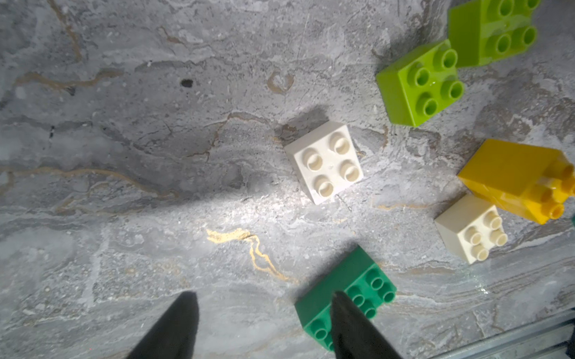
viewer distance to the surface at (411,319) ... 8.5 in.
the surface at (411,319) ↔ the surface at (433,190) distance ... 4.4 in.
the surface at (209,306) distance from lens ... 6.2 in.
the surface at (70,12) vs the surface at (486,234) closest ... The surface at (70,12).
the surface at (277,272) depth ... 6.5 in.
the surface at (53,62) depth value ... 3.9 in.
depth reading for the surface at (433,190) ... 7.1 in.
